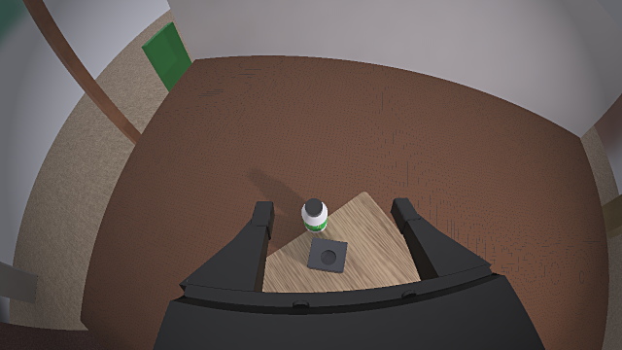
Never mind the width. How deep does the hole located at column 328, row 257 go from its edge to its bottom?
1.3 centimetres

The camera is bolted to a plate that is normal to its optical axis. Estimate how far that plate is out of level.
27 degrees

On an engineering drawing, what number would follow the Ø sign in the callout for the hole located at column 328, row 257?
2.6 centimetres

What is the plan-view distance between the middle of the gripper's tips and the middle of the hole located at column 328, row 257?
0.3 centimetres

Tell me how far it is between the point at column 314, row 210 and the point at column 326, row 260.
9.0 centimetres

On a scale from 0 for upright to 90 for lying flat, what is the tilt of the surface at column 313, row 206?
90 degrees

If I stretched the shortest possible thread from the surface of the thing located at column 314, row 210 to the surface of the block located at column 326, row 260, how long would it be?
2.2 centimetres

